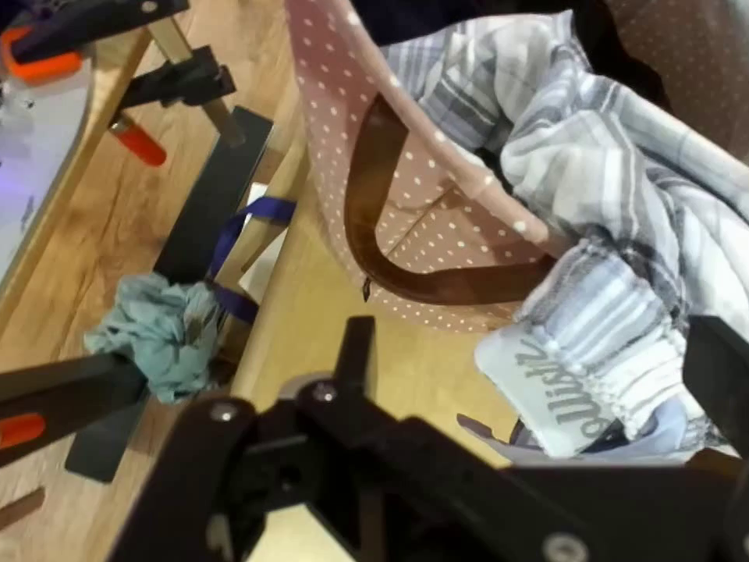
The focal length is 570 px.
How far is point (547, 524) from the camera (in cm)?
7.3
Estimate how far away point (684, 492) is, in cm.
9.1
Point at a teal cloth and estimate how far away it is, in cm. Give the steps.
Position in the image: (158, 329)
Endpoints: (140, 370), (197, 283)
Size in the image = sqrt((197 - 140)^2 + (370 - 283)^2) = 104 px
True size ≈ 15.8 cm
Distance from the camera = focal length * true size / size in the image = 570 * 15.8 / 104 = 86.6 cm
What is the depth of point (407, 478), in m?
0.085
